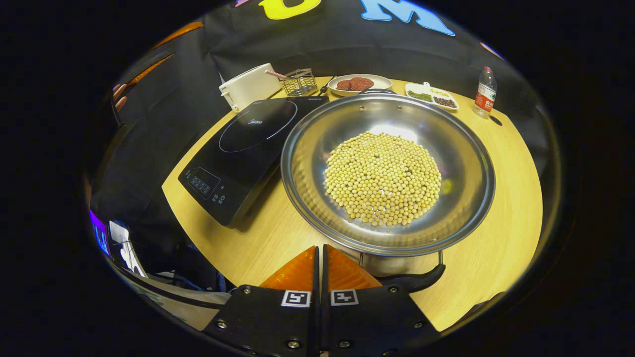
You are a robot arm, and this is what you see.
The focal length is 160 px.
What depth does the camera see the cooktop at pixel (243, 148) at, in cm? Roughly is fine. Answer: 27 cm, roughly.
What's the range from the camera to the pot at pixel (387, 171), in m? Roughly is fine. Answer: Approximately 0.21 m.
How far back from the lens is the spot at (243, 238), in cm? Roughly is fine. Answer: Looks like 21 cm.
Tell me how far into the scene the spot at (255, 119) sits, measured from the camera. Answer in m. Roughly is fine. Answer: It's roughly 0.33 m from the lens.
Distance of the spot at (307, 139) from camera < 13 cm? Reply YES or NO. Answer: NO
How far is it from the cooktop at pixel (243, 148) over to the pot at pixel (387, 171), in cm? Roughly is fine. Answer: roughly 25 cm
